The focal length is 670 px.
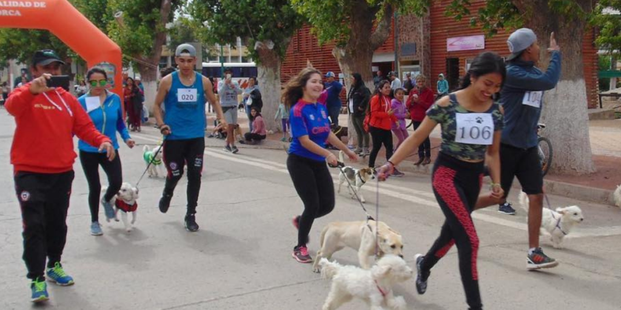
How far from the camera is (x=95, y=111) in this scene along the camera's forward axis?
668 centimetres

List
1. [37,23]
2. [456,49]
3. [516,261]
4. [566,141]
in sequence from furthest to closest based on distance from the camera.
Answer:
[456,49] > [37,23] > [566,141] > [516,261]

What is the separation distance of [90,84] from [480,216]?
454 centimetres

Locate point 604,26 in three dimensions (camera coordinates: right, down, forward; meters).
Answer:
(6.40, -2.81, 14.50)

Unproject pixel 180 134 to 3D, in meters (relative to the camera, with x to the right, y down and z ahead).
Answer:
(-1.32, -0.21, 6.78)

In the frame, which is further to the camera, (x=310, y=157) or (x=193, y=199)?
(x=193, y=199)

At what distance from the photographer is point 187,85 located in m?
6.81

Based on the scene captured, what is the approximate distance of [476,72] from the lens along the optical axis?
13.9 feet

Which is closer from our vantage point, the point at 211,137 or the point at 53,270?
the point at 53,270

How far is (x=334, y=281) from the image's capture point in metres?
4.14

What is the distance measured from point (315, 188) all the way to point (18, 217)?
13.5 ft

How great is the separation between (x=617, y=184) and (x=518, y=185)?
4.53ft

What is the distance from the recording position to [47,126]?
15.5 ft

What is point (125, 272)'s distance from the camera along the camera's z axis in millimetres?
5602

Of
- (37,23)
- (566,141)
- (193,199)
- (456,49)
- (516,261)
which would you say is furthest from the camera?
(456,49)

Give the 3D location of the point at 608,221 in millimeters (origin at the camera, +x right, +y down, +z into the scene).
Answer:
(3444, 774, 7691)

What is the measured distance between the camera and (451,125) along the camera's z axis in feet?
13.9

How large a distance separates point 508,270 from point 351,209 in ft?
9.88

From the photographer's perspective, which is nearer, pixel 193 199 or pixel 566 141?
pixel 193 199

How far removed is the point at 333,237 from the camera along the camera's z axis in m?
5.38

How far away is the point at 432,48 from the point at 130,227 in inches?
798

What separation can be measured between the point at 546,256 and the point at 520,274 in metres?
0.31

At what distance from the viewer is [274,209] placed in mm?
8172
